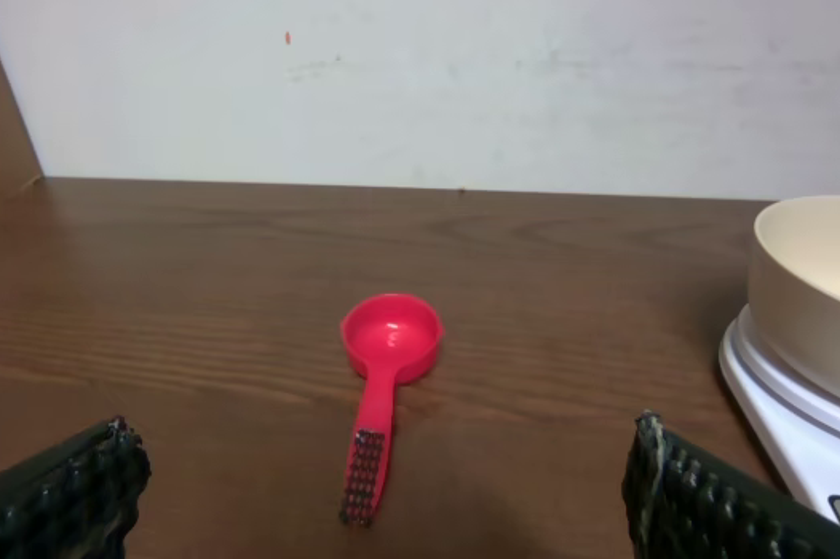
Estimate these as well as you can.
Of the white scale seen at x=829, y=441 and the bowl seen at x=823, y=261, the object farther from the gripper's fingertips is the bowl.
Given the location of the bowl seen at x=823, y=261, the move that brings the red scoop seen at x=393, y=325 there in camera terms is 28.0 centimetres right, 4.4 centimetres up and 2.9 centimetres back.
